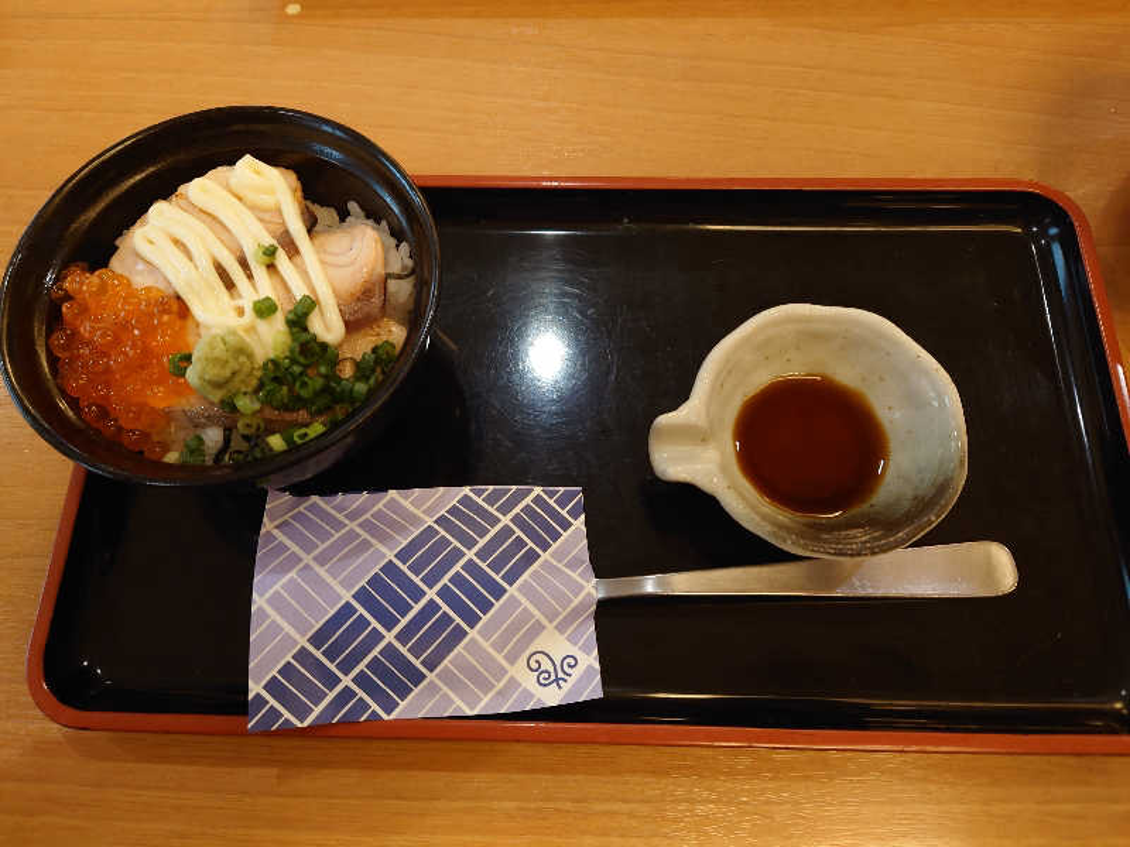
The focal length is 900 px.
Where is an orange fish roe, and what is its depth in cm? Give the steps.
Location: (120, 355)
Endpoints: (85, 266), (154, 458)
Size in pixels = √((154 - 85)² + (458 - 266)²) = 204 px
True size ≈ 5.3 cm
Distance from the camera = focal length · true size / size in pixels = 900 · 5.3 / 204 = 23.4 cm
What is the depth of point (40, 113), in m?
0.311
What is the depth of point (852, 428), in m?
0.247
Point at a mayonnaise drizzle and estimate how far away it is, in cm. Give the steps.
Location: (249, 237)
Endpoints: (158, 201), (342, 336)
Size in pixels = √((342 - 158)² + (336 - 201)²) = 228 px
True size ≈ 6.1 cm
Distance from the camera = focal length · true size / size in pixels = 900 · 6.1 / 228 = 24.1 cm
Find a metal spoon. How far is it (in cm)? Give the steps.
Location: (842, 575)
Endpoints: (596, 589), (1014, 566)
Size in pixels = √((1014 - 596)² + (589 - 566)²) = 419 px
True size ≈ 10.7 cm
Distance from the camera = focal length · true size / size in pixels = 900 · 10.7 / 419 = 23.0 cm
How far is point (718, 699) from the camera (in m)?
0.228
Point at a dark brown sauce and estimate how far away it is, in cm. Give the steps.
Location: (811, 445)
Endpoints: (738, 414), (882, 475)
Size in pixels = √((882 - 738)² + (475 - 414)²) = 156 px
True size ≈ 4.3 cm
Distance from the camera = focal length · true size / size in pixels = 900 · 4.3 / 156 = 24.8 cm
